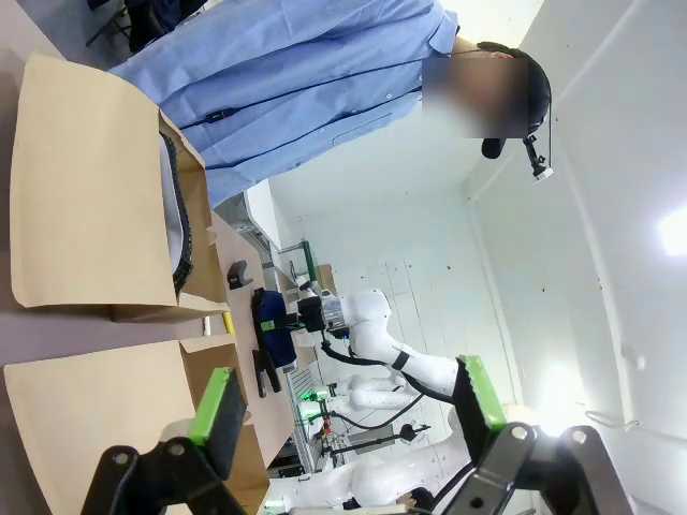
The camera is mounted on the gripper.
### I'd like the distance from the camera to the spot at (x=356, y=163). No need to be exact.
3.1 m from the camera.

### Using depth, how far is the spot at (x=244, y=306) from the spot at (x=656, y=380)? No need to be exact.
Roughly 2.0 m.

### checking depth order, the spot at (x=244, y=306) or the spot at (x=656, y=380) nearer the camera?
The spot at (x=244, y=306).

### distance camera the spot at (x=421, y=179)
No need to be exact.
About 3.5 m.

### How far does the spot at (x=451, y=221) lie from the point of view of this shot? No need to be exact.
Approximately 3.6 m.

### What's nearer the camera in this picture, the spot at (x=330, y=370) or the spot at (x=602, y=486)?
The nearer one is the spot at (x=602, y=486).

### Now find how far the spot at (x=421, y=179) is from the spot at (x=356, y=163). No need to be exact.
About 0.7 m.

